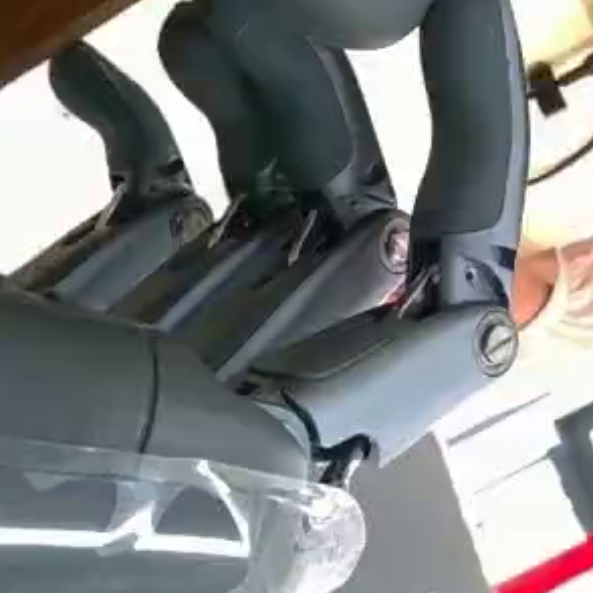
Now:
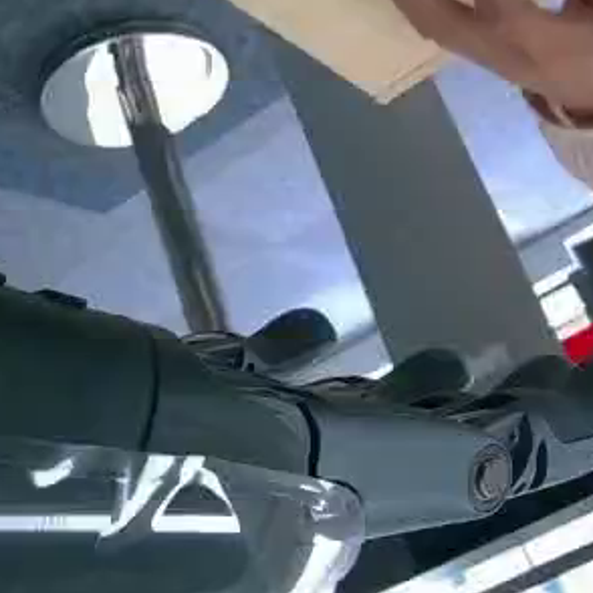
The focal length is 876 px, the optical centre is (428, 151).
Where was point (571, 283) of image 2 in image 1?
[549, 459]
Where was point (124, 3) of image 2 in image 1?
hidden
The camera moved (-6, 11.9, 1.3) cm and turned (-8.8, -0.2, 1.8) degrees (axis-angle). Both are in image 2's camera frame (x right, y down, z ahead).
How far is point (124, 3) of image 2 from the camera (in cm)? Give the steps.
Match in image 1: hidden, so can't triangulate
Depth by eye ≈ 144.2 cm
